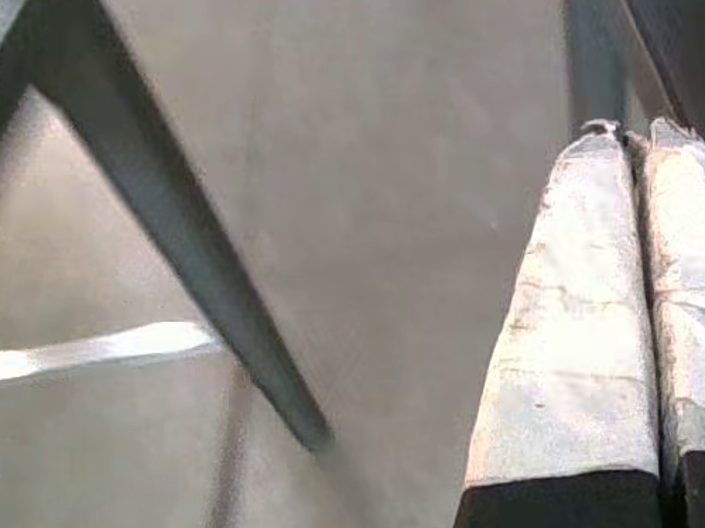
Input: The surface at x=536, y=154 — depth?
(A) 318.2 cm (B) 116.5 cm (C) 192.5 cm
Output: (B) 116.5 cm
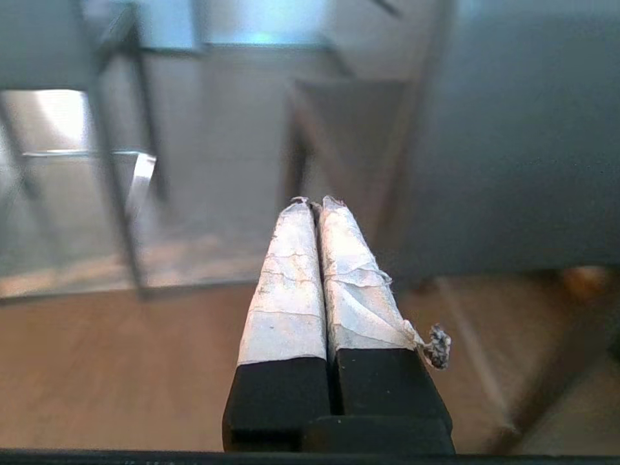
Input: The surface at x=509, y=239 — depth?
(A) 38.6 cm (B) 58.5 cm
Output: (A) 38.6 cm
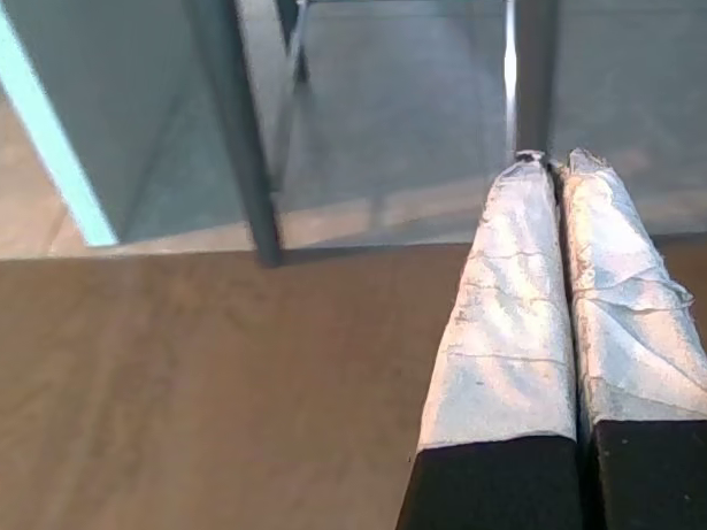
Input: The surface at x=393, y=76 — depth?
(A) 457.2 cm (B) 243.9 cm (C) 130.1 cm (D) 69.4 cm
Output: (C) 130.1 cm
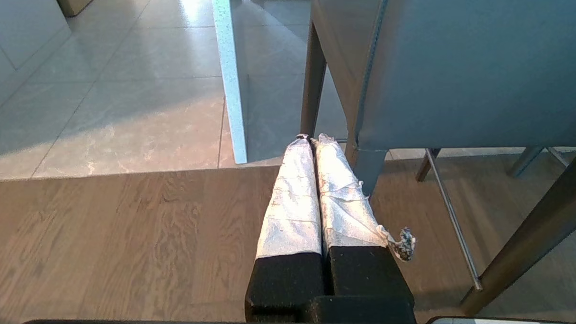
Input: The surface at x=402, y=110 — depth?
(A) 17.0 cm (B) 9.7 cm (C) 29.8 cm
Output: (C) 29.8 cm
